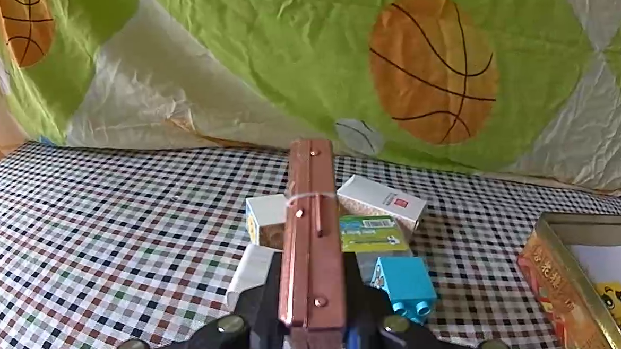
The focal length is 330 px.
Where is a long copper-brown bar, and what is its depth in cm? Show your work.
Position in the image: (312, 242)
Edges: (283, 248), (341, 248)
Apparent size = 341 - 283 = 58 px
Real size ≈ 1.7 cm
Distance from the camera = focal length * real size / apparent size = 330 * 1.7 / 58 = 9.7 cm
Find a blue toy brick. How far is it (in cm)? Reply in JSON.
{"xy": [405, 287], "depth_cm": 18.6}
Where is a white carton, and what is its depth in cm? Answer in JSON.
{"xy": [381, 205], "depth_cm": 27.4}
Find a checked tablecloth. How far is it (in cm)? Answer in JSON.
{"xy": [58, 242], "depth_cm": 21.4}
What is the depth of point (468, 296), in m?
0.219
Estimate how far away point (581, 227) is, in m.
0.249
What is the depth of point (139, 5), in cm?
28.6
